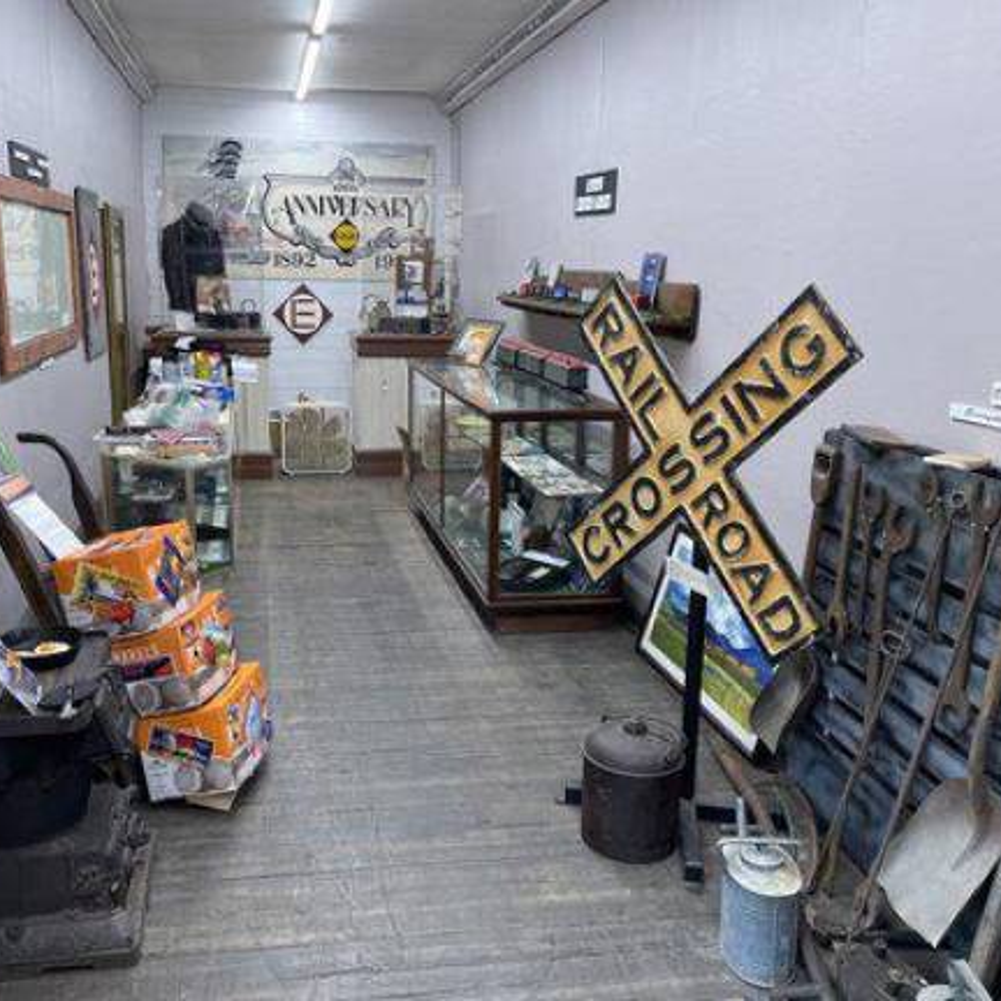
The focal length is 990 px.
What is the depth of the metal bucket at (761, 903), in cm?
235.4
